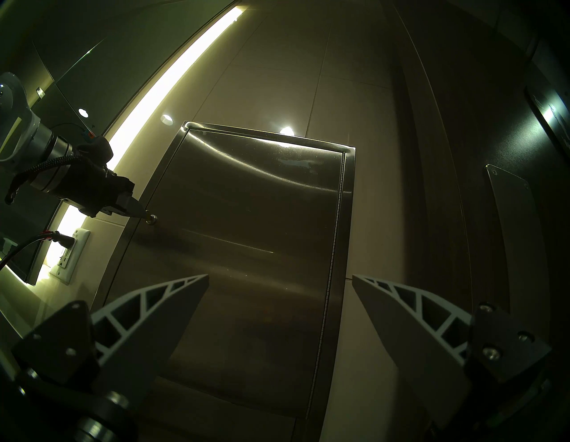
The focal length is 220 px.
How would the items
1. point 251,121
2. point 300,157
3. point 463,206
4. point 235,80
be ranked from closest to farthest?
point 463,206, point 300,157, point 251,121, point 235,80

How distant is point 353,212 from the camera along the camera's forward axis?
0.429 meters

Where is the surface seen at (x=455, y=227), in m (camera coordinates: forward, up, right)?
(0.171, -0.007, 0.151)

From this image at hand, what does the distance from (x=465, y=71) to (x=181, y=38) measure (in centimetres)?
79.8

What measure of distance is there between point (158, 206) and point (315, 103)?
472mm

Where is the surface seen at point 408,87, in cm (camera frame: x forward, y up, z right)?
(30.5, 20.7, 20.0)

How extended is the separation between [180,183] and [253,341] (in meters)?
0.342

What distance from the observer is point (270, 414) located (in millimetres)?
280

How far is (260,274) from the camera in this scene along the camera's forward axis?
14.63 inches

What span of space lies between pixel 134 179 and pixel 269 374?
48.3 cm

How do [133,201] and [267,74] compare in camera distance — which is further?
[267,74]

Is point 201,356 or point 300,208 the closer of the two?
point 201,356

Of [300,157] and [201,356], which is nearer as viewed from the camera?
[201,356]

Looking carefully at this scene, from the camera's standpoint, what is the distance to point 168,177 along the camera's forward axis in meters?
0.458

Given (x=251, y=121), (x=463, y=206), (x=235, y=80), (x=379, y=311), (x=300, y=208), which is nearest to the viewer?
(x=379, y=311)

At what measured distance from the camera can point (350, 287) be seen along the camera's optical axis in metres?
0.368

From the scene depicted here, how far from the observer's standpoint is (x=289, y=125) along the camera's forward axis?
0.532 metres

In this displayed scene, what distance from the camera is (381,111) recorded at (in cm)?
56.2

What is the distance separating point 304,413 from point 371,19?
1.469 m

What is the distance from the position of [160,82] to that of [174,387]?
759 mm

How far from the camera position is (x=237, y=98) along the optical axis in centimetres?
57.7

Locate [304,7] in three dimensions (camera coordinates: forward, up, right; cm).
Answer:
(92.1, 107.6, 12.0)

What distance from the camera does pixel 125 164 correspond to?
48.3 centimetres
